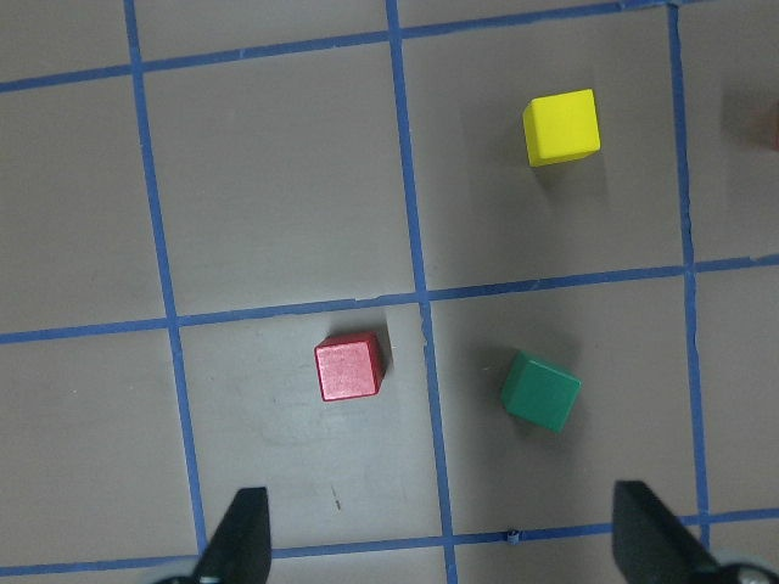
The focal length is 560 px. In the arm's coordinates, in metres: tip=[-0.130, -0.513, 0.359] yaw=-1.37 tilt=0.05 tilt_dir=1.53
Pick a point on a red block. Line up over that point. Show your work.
Red block: at (349, 370)
Where the gripper would land: (426, 319)
Gap right in the picture ≈ -0.065 m
Gap up in the picture ≈ -0.036 m
Picture right, in the arm's axes = (cos(yaw), sin(yaw)) = (cos(-1.37), sin(-1.37)) = (0.199, -0.980)
Picture up, in the arm's axes = (-sin(yaw), cos(yaw)) = (0.980, 0.199)
Move = gap right × picture right + gap up × picture up = -0.065 × (0.199, -0.980) + (-0.036) × (0.980, 0.199) = (-0.048, 0.057) m
Target = tip + move = (-0.130, -0.513) + (-0.048, 0.057) = (-0.178, -0.456) m
Length of the move = √((-0.048)² + 0.057²) = 0.075 m
Lined up before the move (within 0.02 m)? 0.075 ≥ 0.02, so no
